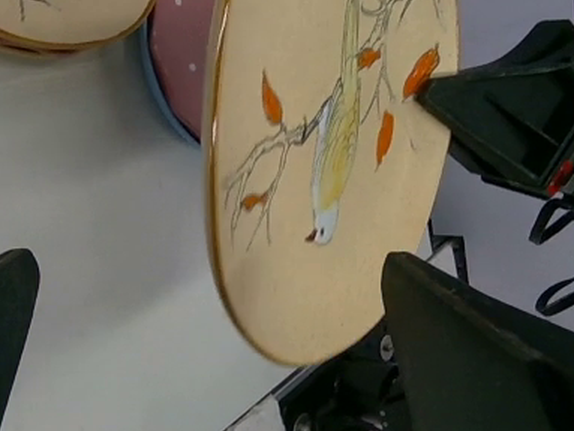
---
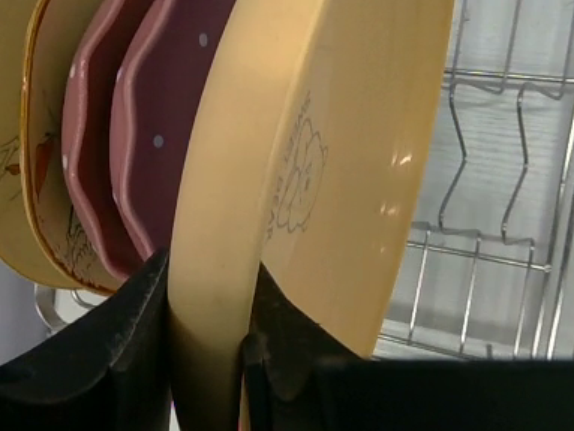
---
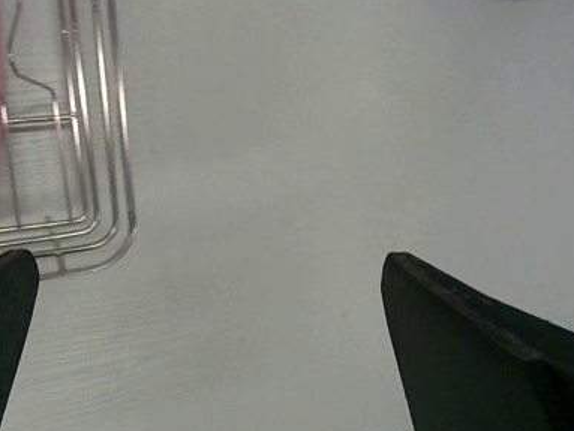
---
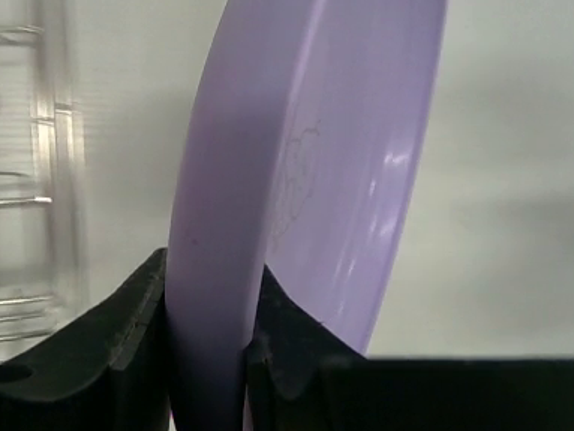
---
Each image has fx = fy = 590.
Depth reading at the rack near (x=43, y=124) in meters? Roughly 0.38 m.
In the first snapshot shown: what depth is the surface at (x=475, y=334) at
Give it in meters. Roughly 0.10 m.
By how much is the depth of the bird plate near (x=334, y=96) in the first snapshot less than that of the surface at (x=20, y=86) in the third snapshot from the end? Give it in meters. 0.04 m.
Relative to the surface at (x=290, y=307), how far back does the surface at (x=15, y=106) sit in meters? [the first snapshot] Roughly 0.16 m.
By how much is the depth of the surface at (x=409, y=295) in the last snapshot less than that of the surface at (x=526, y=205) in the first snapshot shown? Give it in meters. 0.28 m.
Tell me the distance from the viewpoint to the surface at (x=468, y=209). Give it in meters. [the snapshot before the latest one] Roughly 0.49 m.
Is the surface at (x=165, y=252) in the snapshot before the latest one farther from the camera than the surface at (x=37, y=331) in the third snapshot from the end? Nope.
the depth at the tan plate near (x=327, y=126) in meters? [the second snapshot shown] Roughly 0.19 m.
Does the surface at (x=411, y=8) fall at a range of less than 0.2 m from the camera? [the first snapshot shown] Nope.
